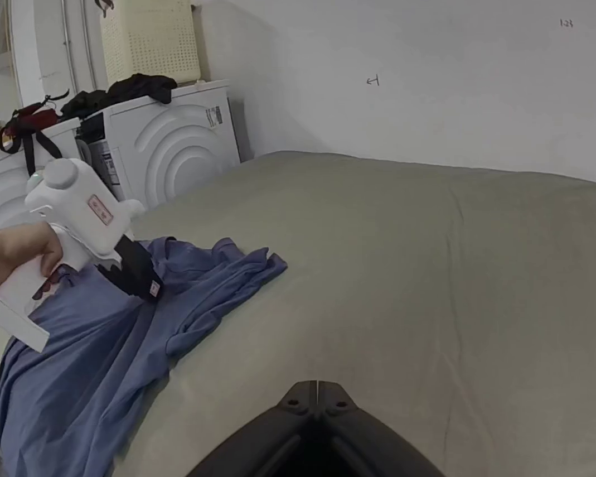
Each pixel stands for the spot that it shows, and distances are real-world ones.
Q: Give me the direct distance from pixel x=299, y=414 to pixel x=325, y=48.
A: 120.2 cm
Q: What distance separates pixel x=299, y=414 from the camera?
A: 8.3 cm
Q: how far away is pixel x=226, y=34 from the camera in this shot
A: 123.2 cm
